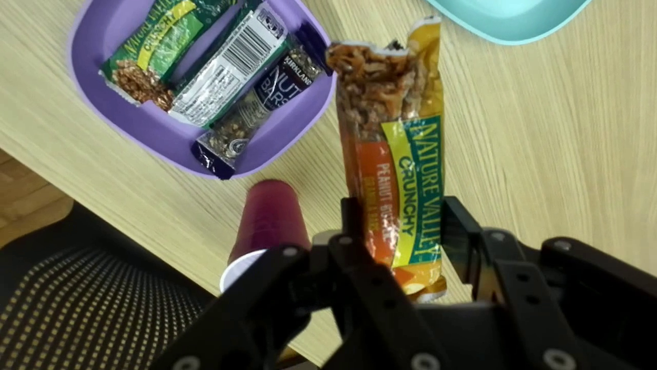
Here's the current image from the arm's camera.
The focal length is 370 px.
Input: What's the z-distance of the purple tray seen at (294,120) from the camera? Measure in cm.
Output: Roughly 35.4 cm.
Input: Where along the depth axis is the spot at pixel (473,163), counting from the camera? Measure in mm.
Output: I'd estimate 436 mm.
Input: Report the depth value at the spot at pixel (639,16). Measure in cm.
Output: Somewhere near 35.4 cm.
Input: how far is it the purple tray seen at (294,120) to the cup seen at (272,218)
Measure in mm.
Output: ~95 mm
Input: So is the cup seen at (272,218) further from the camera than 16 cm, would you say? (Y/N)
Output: Y
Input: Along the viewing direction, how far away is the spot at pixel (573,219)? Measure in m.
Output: Looks like 0.522 m.
